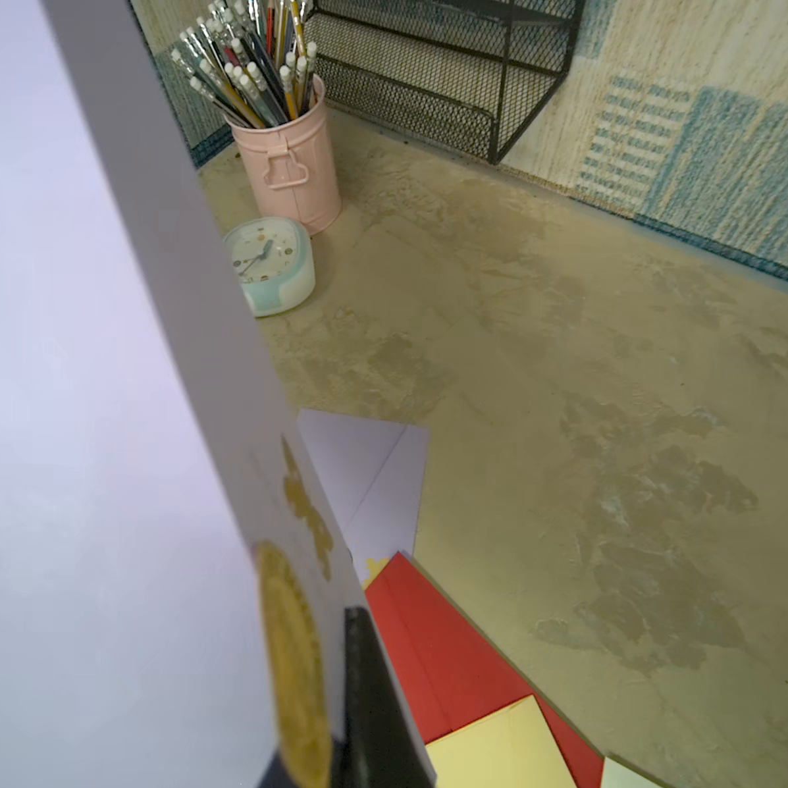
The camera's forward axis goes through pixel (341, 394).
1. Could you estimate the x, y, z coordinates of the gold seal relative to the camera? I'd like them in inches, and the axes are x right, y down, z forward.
-0.3, 1.6, 2.7
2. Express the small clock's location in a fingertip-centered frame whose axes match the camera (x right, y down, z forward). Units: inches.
-2.6, -6.3, 12.8
